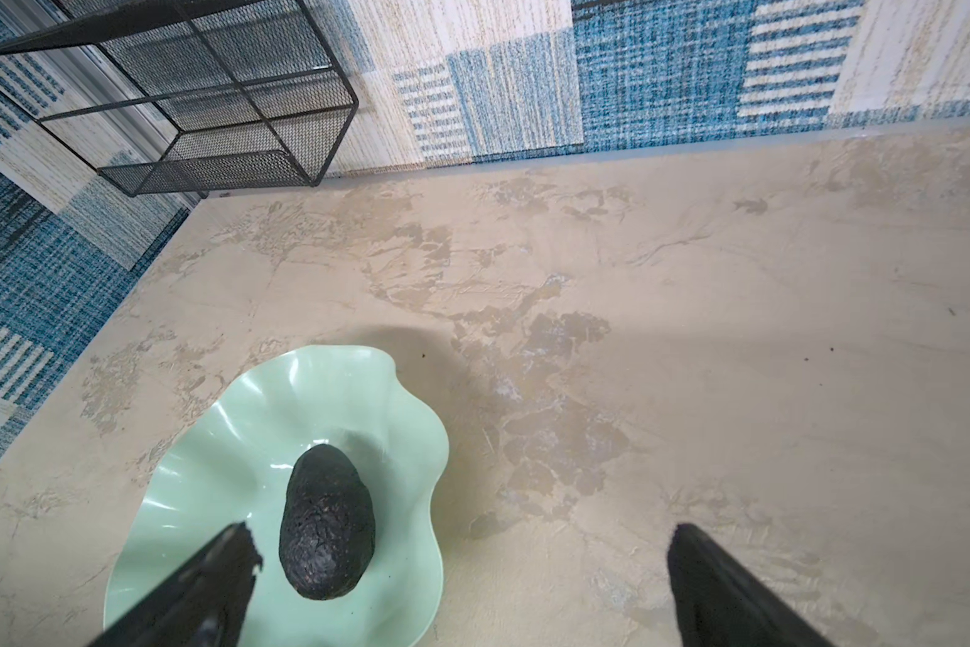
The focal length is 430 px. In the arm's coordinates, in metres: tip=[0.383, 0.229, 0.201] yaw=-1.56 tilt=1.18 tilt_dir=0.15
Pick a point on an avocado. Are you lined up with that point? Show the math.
Avocado: pixel (328, 525)
Spot straight below the gripper: (568, 631)
Error right in the image ≈ -0.124 m
Error up in the image ≈ 0.048 m
Image right, in the arm's axes = (cos(yaw), sin(yaw)) = (cos(-1.56), sin(-1.56)) = (0.011, -1.000)
Image up, in the arm's axes = (-sin(yaw), cos(yaw)) = (1.000, 0.011)
Move = error right × image right + error up × image up = -0.124 × (0.011, -1.000) + 0.048 × (1.000, 0.011) = (0.047, 0.125) m
Target = tip + move = (0.383, 0.229) + (0.047, 0.125) = (0.430, 0.354) m
Length of the move = √(0.047² + 0.125²) = 0.134 m
Lined up (within 0.02 m)? 0.134 ≥ 0.02, so no
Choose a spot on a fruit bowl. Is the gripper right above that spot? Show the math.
Fruit bowl: pixel (324, 394)
Spot straight below the gripper: (568, 631)
Error right in the image ≈ -0.156 m
Error up in the image ≈ 0.143 m
Image right, in the arm's axes = (cos(yaw), sin(yaw)) = (cos(-1.56), sin(-1.56)) = (0.011, -1.000)
Image up, in the arm's axes = (-sin(yaw), cos(yaw)) = (1.000, 0.011)
Move = error right × image right + error up × image up = -0.156 × (0.011, -1.000) + 0.143 × (1.000, 0.011) = (0.141, 0.158) m
Target = tip + move = (0.383, 0.229) + (0.141, 0.158) = (0.524, 0.387) m
Length of the move = √(0.141² + 0.158²) = 0.212 m
Lined up (within 0.02 m)? 0.212 ≥ 0.02, so no
